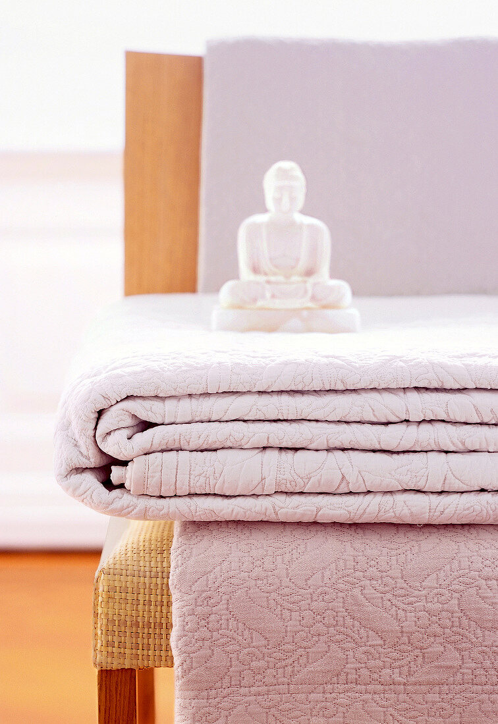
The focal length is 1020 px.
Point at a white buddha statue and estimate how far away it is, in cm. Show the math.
Location: (284, 268)
Opposite edges: (280, 162), (287, 330)
Size in the image = sqrt((287 - 280)**2 + (330 - 162)**2) = 168 px
Physical size ~ 14.5 cm
Distance = focal length * physical size / size in the image = 1020 * 14.5 / 168 = 88.0 cm
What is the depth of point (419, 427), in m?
0.64
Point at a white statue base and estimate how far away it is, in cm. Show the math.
Location: (286, 319)
Opposite edges: (211, 319), (359, 320)
Size in the image = sqrt((359 - 211)**2 + (320 - 319)**2) = 148 px
Physical size ~ 12.0 cm
Distance = focal length * physical size / size in the image = 1020 * 12.0 / 148 = 82.7 cm
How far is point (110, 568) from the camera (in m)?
0.67
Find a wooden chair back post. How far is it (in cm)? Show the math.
Location: (161, 174)
Opposite edges: (159, 291), (164, 56)
Size in the image = sqrt((164 - 159)**2 + (291 - 56)**2) = 235 px
Physical size ~ 27.1 cm
Distance = focal length * physical size / size in the image = 1020 * 27.1 / 235 = 117.6 cm
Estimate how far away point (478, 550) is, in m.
0.64
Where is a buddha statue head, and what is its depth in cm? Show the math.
Location: (284, 187)
Opposite edges: (284, 212), (285, 160)
Size in the image = sqrt((285 - 284)**2 + (212 - 160)**2) = 52 px
Physical size ~ 4.6 cm
Distance = focal length * physical size / size in the image = 1020 * 4.6 / 52 = 90.2 cm
